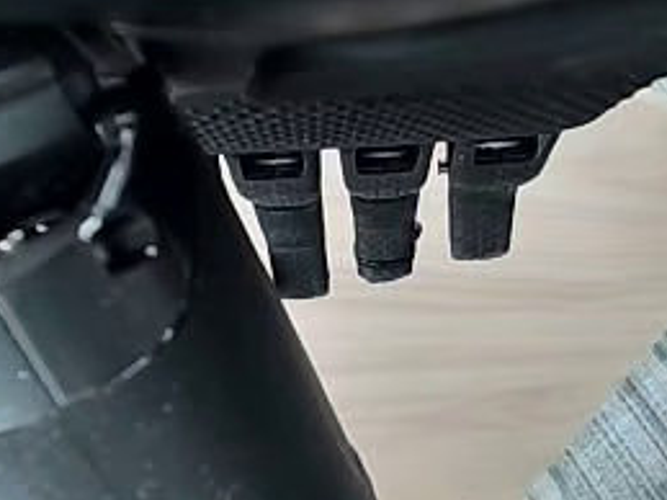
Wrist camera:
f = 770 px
Does point 390,210 lie farther from the camera than point 325,140? (yes/no)
Answer: Yes
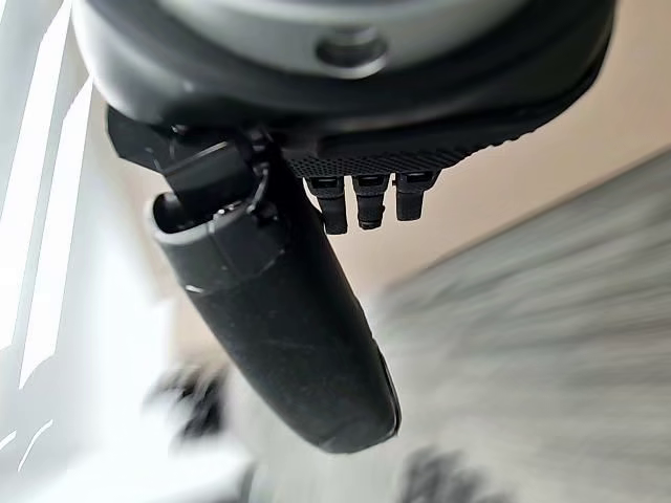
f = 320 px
Does point 379,38 lie farther from the camera than point 317,363? (yes/no)
Answer: No
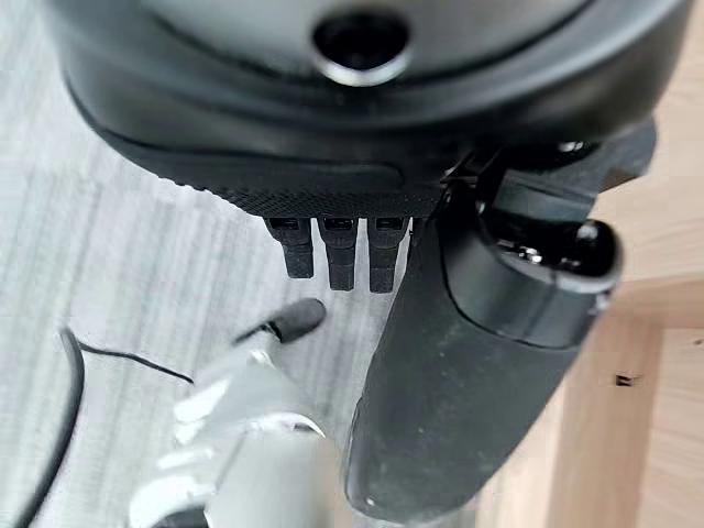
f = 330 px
Does point 251,430 lie farther from the camera than point 513,250? (yes/no)
Answer: Yes
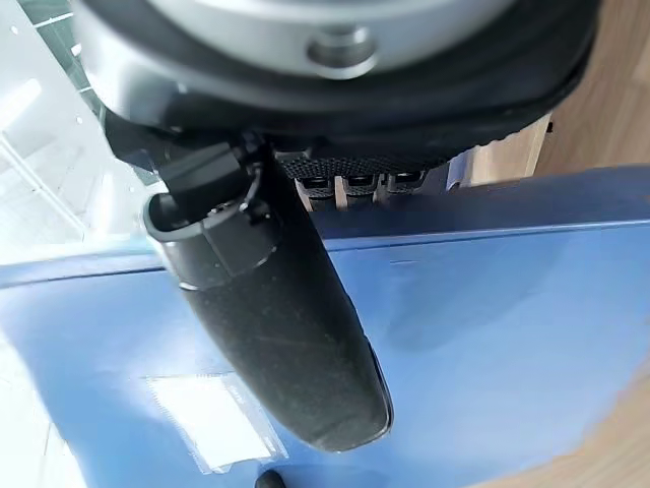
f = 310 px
Does point 104,438 lie farther from the camera than point 229,286? (yes/no)
Answer: Yes
